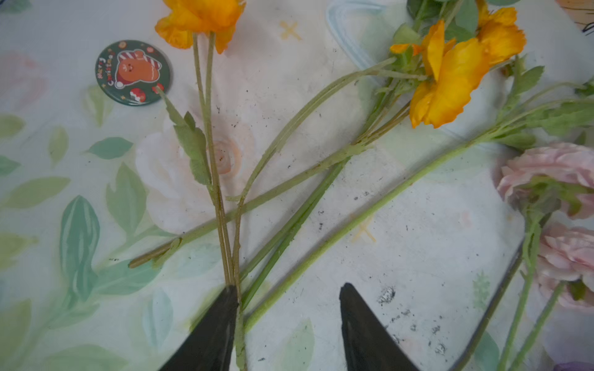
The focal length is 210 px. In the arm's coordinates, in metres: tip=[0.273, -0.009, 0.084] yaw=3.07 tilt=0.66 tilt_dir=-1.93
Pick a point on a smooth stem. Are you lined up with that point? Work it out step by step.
Smooth stem: at (294, 276)
Going straight down, the gripper lands at: (268, 263)
Gap right in the image ≈ 0.021 m
Gap up in the image ≈ -0.011 m
Image right, in the arm's axes = (cos(yaw), sin(yaw)) = (cos(3.07), sin(3.07)) = (-0.997, 0.072)
Image up, in the arm's axes = (-sin(yaw), cos(yaw)) = (-0.072, -0.997)
Move = gap right × image right + gap up × image up = 0.021 × (-0.997, 0.072) + (-0.011) × (-0.072, -0.997) = (-0.020, 0.012) m
Goal = tip + move = (0.273, -0.009) + (-0.020, 0.012) = (0.253, 0.003) m
Length of the move = √((-0.020)² + 0.012²) = 0.023 m
Lined up (within 0.02 m)? 0.023 ≥ 0.02, so no
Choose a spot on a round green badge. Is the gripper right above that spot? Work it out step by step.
Round green badge: at (133, 70)
Going straight down, the gripper lands at: (268, 263)
Gap right in the image ≈ -0.106 m
Gap up in the image ≈ 0.141 m
Image right, in the arm's axes = (cos(yaw), sin(yaw)) = (cos(3.07), sin(3.07)) = (-0.997, 0.072)
Image up, in the arm's axes = (-sin(yaw), cos(yaw)) = (-0.072, -0.997)
Move = gap right × image right + gap up × image up = -0.106 × (-0.997, 0.072) + 0.141 × (-0.072, -0.997) = (0.096, -0.148) m
Goal = tip + move = (0.273, -0.009) + (0.096, -0.148) = (0.369, -0.157) m
Length of the move = √(0.096² + (-0.148)²) = 0.176 m
Lined up (within 0.02 m)? 0.176 ≥ 0.02, so no
